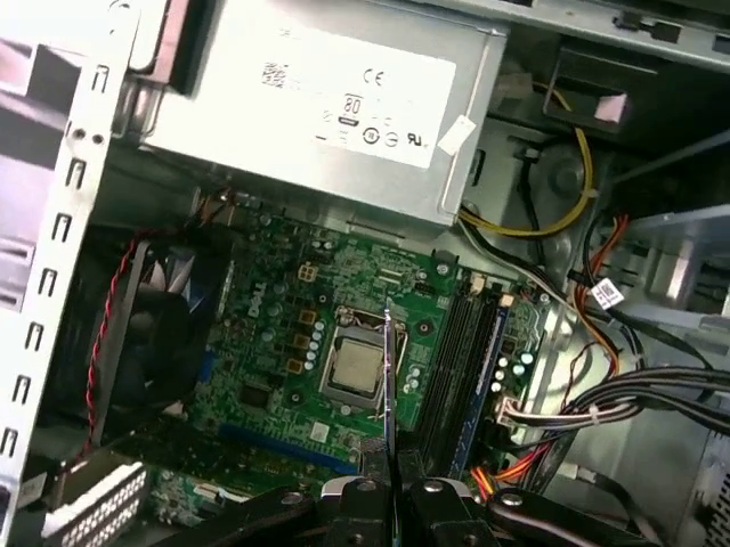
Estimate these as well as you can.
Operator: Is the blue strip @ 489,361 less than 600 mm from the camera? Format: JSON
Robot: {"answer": true}
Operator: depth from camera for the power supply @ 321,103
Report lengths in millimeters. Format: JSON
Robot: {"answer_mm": 181}
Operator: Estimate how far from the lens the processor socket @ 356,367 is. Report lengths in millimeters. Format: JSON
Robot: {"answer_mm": 319}
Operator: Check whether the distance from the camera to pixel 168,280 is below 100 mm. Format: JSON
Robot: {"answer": false}
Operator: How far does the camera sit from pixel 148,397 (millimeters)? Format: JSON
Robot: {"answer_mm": 229}
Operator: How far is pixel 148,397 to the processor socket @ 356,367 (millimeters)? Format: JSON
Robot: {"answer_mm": 138}
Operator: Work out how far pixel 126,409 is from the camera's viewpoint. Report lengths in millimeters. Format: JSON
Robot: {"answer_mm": 209}
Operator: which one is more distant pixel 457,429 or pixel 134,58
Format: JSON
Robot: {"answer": "pixel 457,429"}
